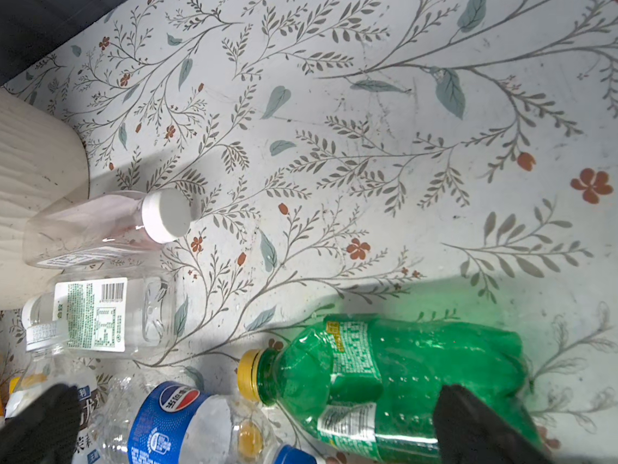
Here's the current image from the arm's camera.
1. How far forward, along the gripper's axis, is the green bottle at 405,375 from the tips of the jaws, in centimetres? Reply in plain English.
Looks like 6.4 centimetres.
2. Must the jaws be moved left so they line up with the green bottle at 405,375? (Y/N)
N
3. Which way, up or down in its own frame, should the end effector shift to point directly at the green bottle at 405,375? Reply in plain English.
It's down.
